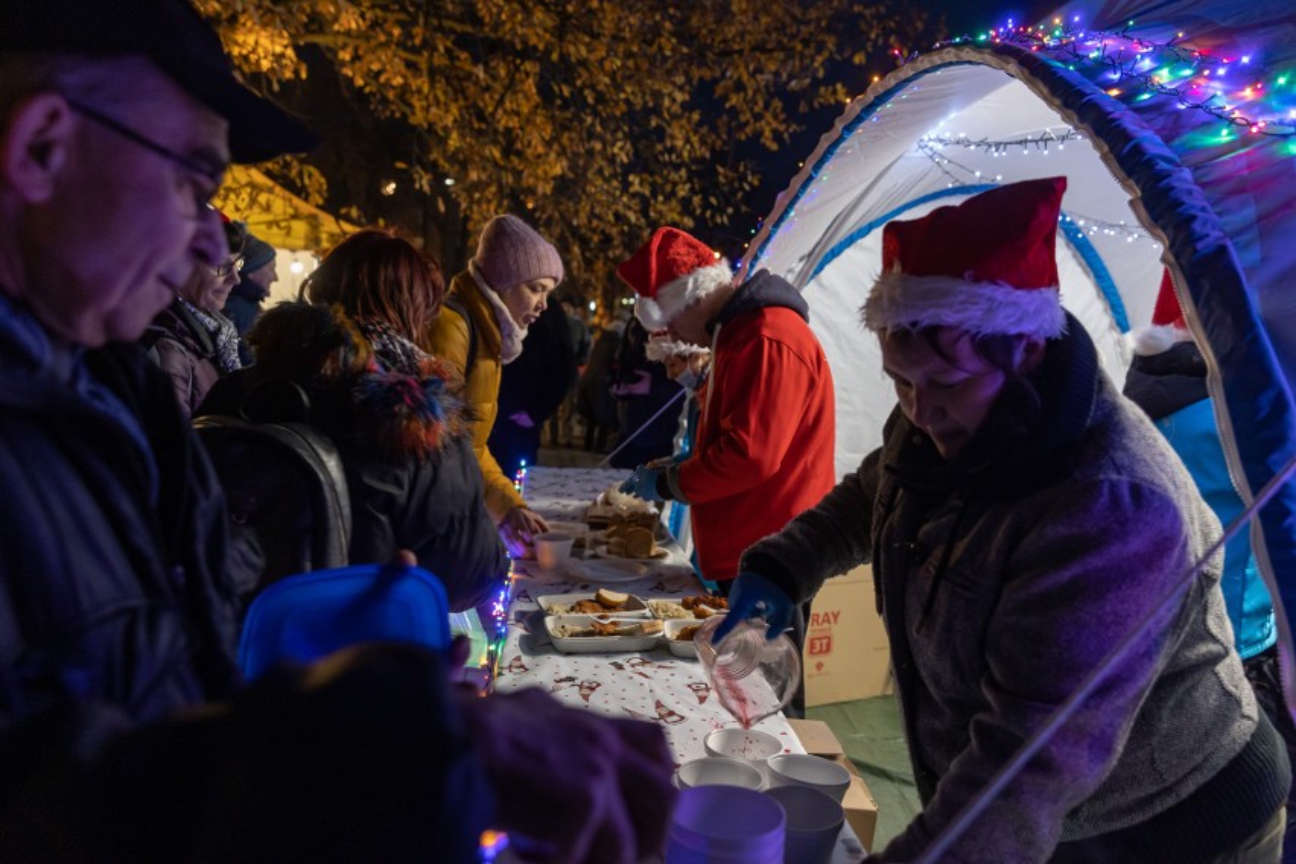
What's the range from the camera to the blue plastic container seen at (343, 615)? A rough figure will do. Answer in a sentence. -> Relative to the camera, the blue plastic container seen at (343, 615) sits at a depth of 76cm.
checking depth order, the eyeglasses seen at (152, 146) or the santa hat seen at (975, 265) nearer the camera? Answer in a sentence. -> Measured from the camera, the closer of the eyeglasses seen at (152, 146) and the santa hat seen at (975, 265) is the eyeglasses.
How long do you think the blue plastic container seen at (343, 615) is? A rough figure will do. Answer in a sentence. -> The longest side of the blue plastic container seen at (343, 615) is approximately 16cm.
